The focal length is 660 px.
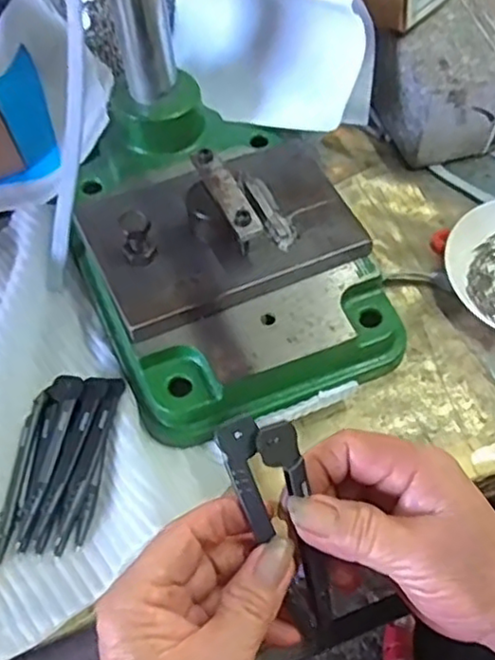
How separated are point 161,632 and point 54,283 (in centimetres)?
27.3

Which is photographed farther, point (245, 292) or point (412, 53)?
point (412, 53)

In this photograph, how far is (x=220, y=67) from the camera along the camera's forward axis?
1.685 feet

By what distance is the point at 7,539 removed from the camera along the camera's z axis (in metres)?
0.344

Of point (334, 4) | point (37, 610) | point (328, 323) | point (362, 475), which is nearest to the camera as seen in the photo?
point (362, 475)

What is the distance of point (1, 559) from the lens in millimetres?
340

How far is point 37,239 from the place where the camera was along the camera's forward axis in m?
0.454

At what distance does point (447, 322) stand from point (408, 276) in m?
0.044

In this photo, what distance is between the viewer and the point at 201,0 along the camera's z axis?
50.4cm

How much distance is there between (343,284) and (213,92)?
8.07 inches

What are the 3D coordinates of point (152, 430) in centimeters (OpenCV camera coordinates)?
(-5.4, 5.8, 38.0)

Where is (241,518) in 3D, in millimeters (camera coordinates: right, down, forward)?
(-3, 75, 259)

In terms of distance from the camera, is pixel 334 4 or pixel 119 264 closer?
pixel 119 264

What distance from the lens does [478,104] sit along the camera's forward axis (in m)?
0.474

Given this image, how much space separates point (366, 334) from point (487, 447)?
0.096 meters

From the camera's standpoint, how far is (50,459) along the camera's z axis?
361mm

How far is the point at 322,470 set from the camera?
0.262m

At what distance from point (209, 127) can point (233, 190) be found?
0.120m

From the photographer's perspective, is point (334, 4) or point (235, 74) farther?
point (235, 74)

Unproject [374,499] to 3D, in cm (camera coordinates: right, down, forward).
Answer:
(5.2, 7.0, 26.4)

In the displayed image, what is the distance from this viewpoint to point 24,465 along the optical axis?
14.26 inches

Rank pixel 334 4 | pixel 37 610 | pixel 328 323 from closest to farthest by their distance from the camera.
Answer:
pixel 37 610, pixel 328 323, pixel 334 4

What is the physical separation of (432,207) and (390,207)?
3.0 cm
